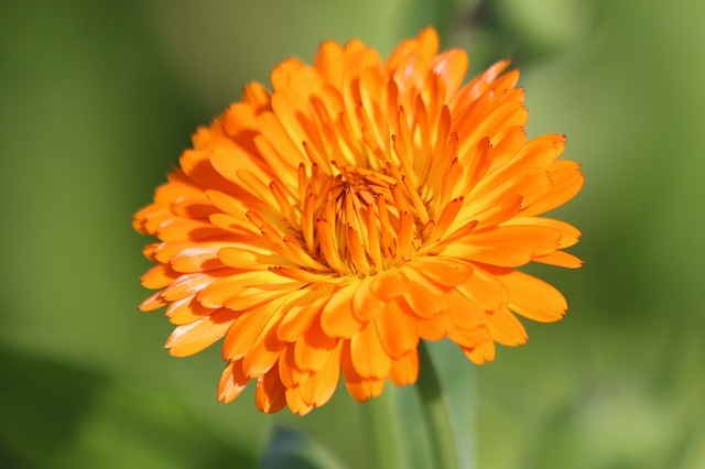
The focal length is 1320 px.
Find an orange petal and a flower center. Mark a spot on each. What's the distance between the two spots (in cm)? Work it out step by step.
Orange petal: pixel (199, 334), depth ~ 16.7 cm
Flower center: pixel (358, 221), depth ~ 17.6 cm
Difference across the image ~ 2.5 cm
Depth difference = 17.6 - 16.7 = 0.9 cm
Distance = sqrt(difference across the image**2 + depth difference**2) = sqrt(2.5**2 + 0.9**2) = 2.7 cm
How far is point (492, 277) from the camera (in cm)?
15.8
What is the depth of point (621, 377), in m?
0.22
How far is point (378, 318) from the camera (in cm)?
15.8
